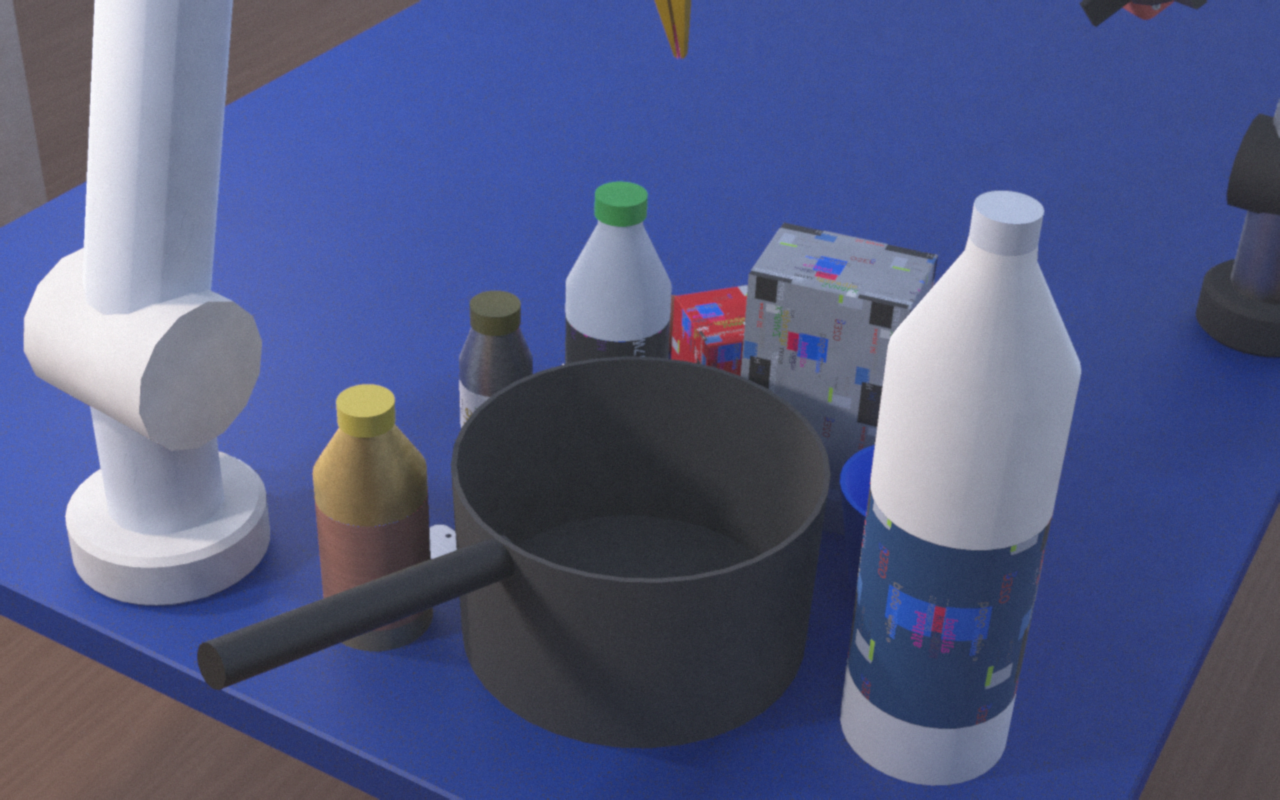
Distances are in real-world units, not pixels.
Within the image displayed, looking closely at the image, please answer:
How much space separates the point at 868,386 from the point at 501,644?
0.850 feet

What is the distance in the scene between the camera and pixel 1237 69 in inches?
66.41

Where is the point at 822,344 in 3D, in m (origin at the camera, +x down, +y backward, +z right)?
(-0.031, -1.029, 0.103)

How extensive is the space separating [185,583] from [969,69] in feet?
3.116

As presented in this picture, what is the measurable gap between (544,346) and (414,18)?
0.587 metres

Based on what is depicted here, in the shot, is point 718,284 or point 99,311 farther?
point 718,284

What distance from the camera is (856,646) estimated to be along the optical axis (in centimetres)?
92.1

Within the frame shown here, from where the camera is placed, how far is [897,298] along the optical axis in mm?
1004

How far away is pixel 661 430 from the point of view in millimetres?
1064

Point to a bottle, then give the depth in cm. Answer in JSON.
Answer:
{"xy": [960, 506], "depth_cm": 82.9}

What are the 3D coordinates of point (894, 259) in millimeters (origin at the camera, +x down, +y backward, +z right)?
(-80, -1039, 146)

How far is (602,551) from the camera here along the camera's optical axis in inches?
42.11

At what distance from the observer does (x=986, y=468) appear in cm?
81.5

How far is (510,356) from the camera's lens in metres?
1.064

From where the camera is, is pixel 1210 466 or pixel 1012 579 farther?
pixel 1210 466

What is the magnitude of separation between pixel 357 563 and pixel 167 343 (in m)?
0.152

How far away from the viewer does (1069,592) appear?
41.68 inches

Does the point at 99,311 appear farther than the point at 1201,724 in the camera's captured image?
No
